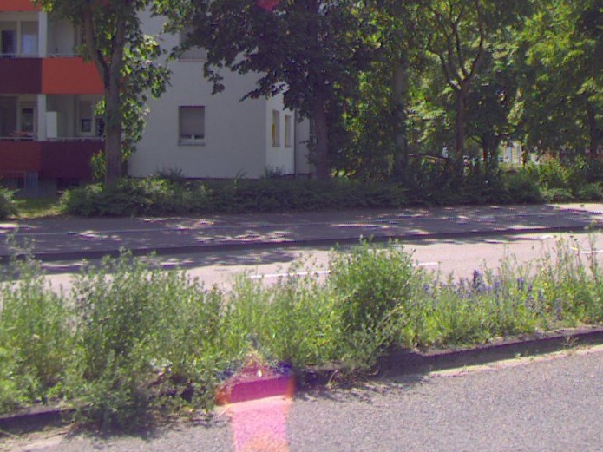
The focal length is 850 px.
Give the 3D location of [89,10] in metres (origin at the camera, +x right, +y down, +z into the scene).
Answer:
(-4.84, -4.70, 18.95)

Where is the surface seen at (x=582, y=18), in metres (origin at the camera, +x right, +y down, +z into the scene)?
(9.35, -6.63, 28.20)

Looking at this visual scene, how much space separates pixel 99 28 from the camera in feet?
61.3

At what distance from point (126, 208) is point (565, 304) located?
12475mm

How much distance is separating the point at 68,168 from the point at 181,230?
14.1 meters

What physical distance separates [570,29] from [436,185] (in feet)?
31.4

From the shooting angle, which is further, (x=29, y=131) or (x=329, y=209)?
(x=29, y=131)

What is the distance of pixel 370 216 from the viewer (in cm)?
1798

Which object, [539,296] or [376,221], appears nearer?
[539,296]

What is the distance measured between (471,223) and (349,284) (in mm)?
11788

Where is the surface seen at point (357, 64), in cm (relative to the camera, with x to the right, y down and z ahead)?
(145, -406, 2212)

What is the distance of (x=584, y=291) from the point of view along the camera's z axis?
7271 mm

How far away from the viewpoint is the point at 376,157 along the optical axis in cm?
2319

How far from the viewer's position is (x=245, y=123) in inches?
1083

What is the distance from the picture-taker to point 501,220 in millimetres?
17645

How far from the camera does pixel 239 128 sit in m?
27.5

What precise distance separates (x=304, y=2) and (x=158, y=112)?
27.1 ft

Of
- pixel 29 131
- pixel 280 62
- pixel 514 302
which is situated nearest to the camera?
pixel 514 302

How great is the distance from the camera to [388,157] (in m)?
23.3

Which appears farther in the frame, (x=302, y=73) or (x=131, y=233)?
(x=302, y=73)

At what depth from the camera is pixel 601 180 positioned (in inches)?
1045

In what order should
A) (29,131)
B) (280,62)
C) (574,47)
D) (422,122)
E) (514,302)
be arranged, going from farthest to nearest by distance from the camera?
1. (422,122)
2. (29,131)
3. (574,47)
4. (280,62)
5. (514,302)

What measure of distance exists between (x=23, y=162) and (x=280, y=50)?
1177 cm
